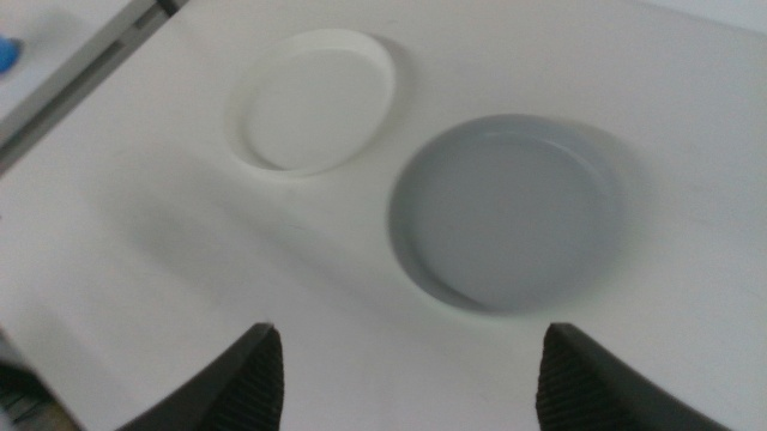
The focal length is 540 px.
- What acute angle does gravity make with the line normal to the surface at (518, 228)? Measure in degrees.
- 1 degree.
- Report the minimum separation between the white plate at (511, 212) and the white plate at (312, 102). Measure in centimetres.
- 6.1 cm.
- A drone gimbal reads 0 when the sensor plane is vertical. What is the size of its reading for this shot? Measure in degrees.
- 56 degrees.
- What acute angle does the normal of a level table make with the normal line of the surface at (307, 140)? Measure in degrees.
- 1 degree.
